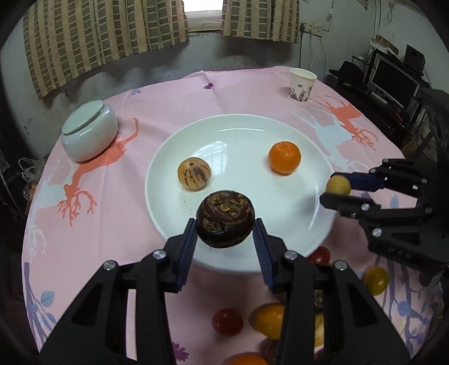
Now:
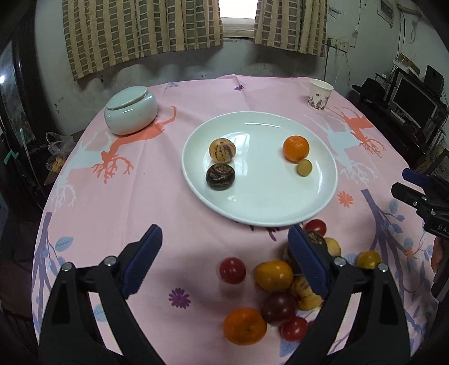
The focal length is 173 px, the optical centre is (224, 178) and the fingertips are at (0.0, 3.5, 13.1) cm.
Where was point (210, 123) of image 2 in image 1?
[176, 136]
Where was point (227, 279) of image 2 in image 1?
[223, 332]
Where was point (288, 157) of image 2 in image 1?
[276, 168]
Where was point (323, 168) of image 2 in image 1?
[318, 178]
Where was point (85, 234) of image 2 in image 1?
[64, 286]
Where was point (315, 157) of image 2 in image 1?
[307, 164]
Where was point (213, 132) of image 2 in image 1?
[181, 146]
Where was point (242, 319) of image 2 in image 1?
out of view
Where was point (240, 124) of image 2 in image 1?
[213, 132]
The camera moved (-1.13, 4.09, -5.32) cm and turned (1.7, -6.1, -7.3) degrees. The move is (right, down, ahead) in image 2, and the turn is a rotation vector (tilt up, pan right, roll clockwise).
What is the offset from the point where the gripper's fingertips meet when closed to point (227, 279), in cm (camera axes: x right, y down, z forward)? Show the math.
In image 1: (223, 332)
Lens distortion: too large to triangulate
Depth ≈ 16.4 cm
Right of the camera ≈ 0.3 cm
Down from the camera ≈ 11.0 cm
Offset = (right, down, depth) - fingertips = (0.3, 11.0, 16.4) - (0.0, 3.5, 13.1) = (0.3, 7.5, 3.3) cm
Is that point where the fingertips would close? no
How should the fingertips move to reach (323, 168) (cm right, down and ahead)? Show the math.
In image 1: (318, 178)
Lens distortion: too large to triangulate
Depth ≈ 26.4 cm
Right of the camera ≈ 17.1 cm
Down from the camera ≈ -1.6 cm
Offset = (right, down, depth) - fingertips = (17.1, -1.6, 26.4) - (0.0, 3.5, 13.1) = (17.1, -5.1, 13.3) cm
Is that point where the fingertips would close? no
